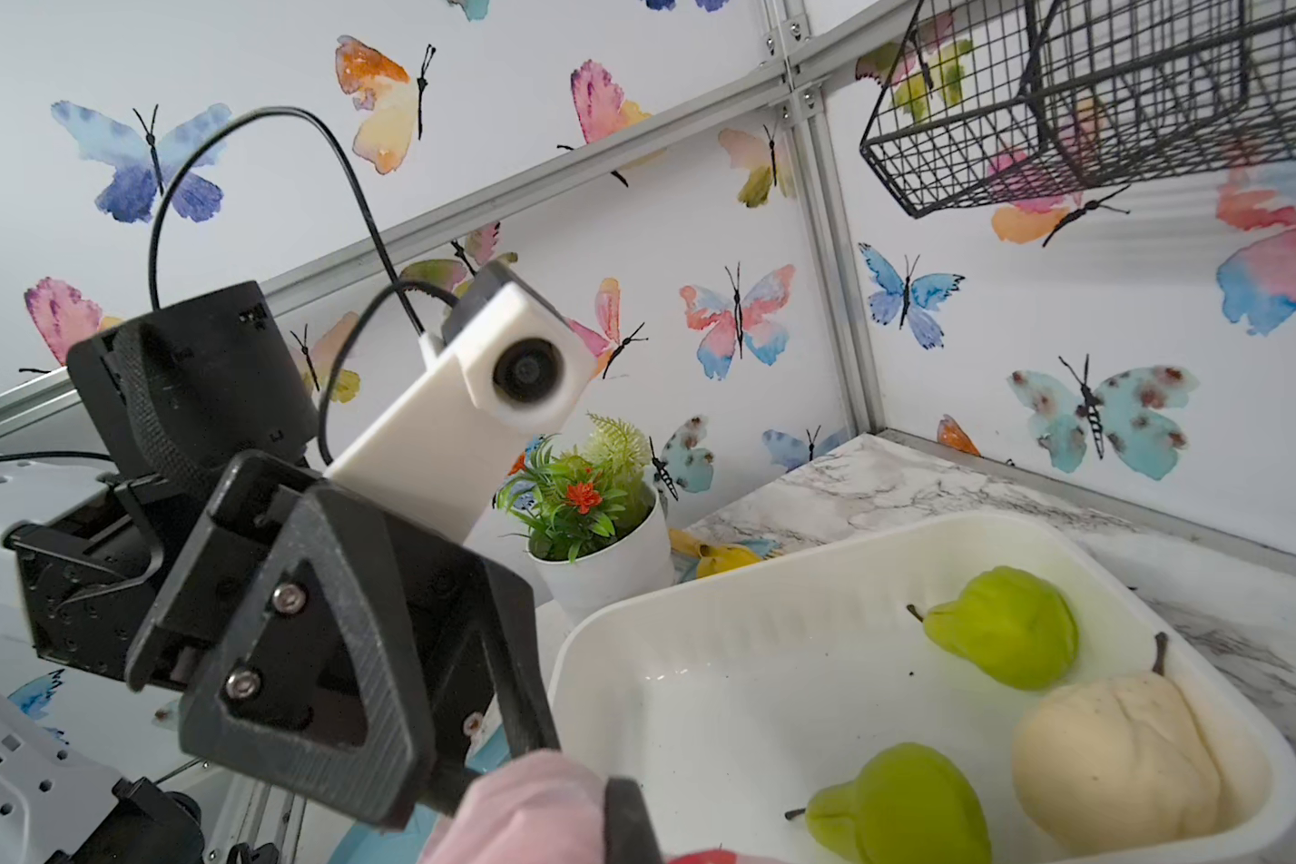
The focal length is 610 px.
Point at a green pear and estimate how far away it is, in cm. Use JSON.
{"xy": [1008, 626], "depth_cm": 36.8}
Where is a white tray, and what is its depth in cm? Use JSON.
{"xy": [736, 687], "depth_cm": 47.1}
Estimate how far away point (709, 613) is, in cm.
48.5
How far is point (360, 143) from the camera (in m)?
0.599
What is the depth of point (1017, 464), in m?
0.608
